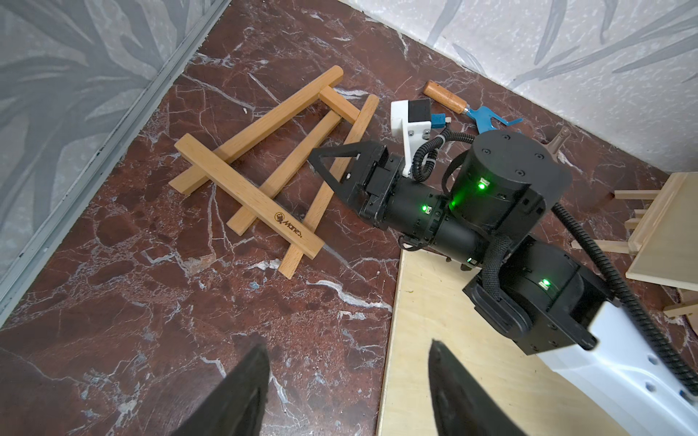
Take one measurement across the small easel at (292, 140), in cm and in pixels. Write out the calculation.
Actual span ≈ 26.4 cm
Edge pixels: (227, 223), (342, 77)
Span in the image = √((342 − 227)² + (223 − 77)²) = 186 px
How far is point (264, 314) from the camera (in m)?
0.283
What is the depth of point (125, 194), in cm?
28.1
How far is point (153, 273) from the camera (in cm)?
26.7
